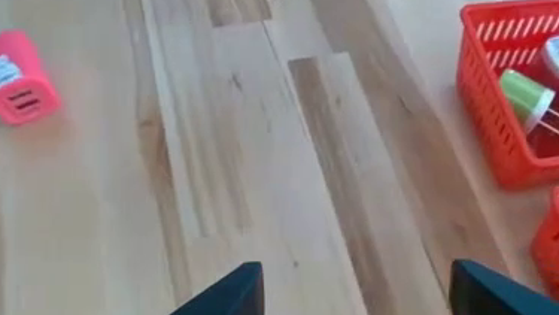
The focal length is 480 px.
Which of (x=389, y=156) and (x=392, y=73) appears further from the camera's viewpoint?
(x=392, y=73)

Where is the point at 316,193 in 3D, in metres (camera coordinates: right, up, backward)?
(0.023, -0.022, -0.290)

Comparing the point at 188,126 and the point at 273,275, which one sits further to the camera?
the point at 188,126

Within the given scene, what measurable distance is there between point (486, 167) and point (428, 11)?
137mm

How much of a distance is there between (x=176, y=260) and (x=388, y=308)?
0.120 metres

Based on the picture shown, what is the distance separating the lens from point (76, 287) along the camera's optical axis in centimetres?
26.1

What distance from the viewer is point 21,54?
0.967 ft

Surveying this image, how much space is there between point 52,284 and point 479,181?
25.4 centimetres

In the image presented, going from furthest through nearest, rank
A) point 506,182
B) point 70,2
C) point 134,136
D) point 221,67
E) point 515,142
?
point 70,2, point 221,67, point 134,136, point 506,182, point 515,142

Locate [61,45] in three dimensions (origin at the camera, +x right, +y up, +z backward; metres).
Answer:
(-0.145, 0.074, -0.342)

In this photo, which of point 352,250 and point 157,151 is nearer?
point 352,250

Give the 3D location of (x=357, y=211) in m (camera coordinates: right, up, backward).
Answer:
(0.047, -0.032, -0.284)

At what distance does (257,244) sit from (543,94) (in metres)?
0.196

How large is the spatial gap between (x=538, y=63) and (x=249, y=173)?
0.205 m

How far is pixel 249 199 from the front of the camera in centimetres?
28.7

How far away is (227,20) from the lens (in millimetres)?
358

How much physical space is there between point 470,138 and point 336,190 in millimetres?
99

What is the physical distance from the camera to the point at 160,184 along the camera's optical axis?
292 mm

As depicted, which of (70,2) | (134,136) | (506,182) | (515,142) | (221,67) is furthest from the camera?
(70,2)

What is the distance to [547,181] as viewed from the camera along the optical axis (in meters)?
0.271

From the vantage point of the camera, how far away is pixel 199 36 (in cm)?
34.9

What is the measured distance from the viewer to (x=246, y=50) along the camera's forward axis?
34.4cm

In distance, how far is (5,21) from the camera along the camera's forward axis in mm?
352
